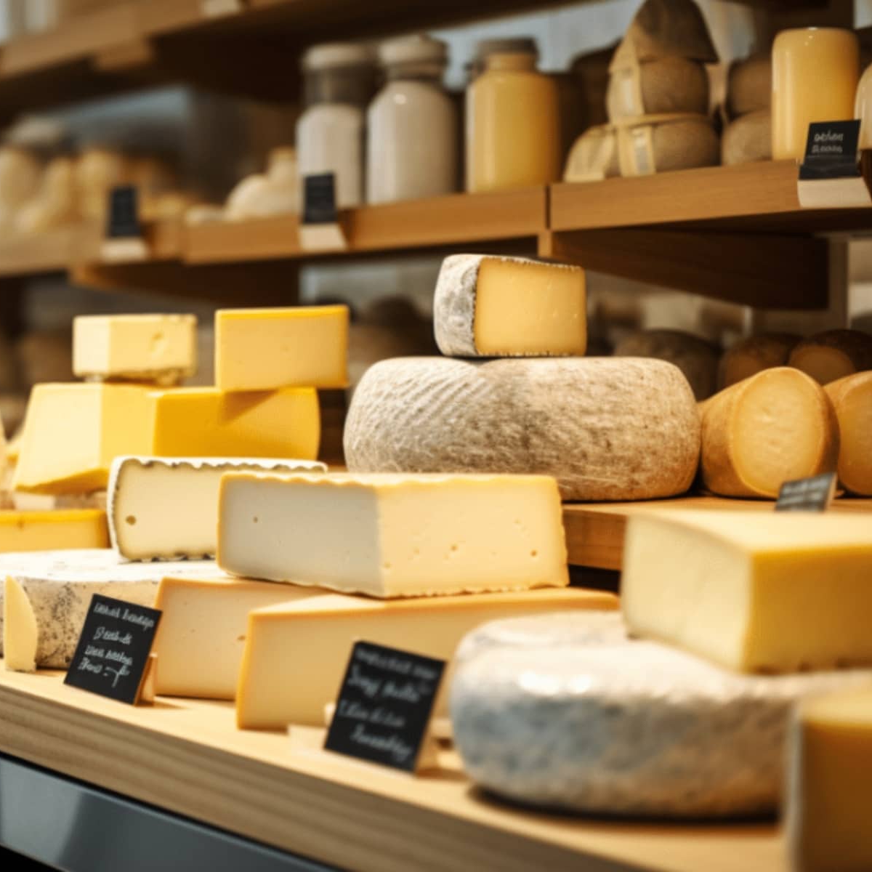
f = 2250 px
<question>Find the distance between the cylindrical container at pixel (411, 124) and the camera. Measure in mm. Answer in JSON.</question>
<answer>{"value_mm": 2032}</answer>
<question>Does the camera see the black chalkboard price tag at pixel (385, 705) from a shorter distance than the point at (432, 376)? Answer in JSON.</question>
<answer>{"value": true}</answer>
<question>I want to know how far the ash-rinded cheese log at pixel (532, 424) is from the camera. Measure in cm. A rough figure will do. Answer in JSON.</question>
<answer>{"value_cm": 155}</answer>
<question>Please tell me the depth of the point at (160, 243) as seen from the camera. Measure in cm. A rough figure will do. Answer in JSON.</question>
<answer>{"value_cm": 237}</answer>
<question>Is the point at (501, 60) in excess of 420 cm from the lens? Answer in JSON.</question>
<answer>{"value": false}</answer>
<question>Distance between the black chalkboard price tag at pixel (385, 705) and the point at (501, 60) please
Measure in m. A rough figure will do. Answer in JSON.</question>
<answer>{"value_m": 0.83}</answer>
